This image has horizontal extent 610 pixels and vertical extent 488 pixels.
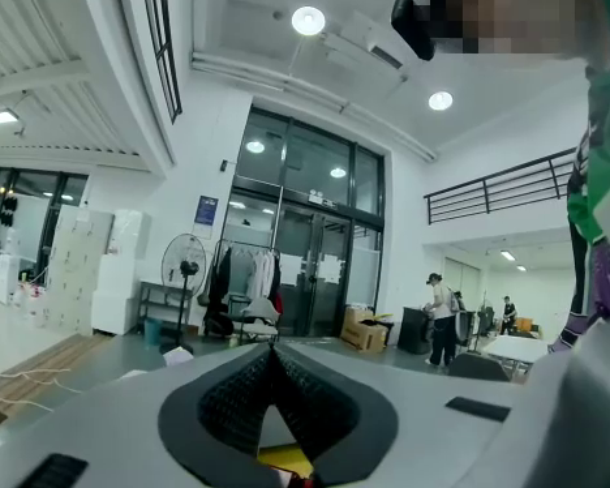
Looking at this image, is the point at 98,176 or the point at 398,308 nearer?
the point at 98,176

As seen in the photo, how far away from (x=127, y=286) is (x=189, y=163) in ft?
7.290

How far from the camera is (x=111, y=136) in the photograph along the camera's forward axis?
183.8 cm

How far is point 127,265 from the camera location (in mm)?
1970

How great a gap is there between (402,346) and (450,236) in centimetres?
295.2

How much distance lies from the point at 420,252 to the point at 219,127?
5.687 m

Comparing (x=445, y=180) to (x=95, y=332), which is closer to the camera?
(x=95, y=332)

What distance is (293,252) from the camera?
155.04 inches

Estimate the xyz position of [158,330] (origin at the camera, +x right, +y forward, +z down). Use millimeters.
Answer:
(-1860, 1980, 1137)

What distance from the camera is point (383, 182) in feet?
17.134

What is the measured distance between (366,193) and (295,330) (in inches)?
147.78

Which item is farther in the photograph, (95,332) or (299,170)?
(299,170)

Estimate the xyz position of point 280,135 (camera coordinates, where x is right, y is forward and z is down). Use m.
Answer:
(-0.481, 4.131, -2.466)

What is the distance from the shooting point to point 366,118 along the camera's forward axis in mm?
4372

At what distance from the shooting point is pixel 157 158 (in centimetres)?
210.7

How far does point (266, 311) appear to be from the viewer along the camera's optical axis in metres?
2.714

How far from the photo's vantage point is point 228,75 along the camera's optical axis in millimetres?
3070

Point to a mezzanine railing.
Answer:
(503, 191)
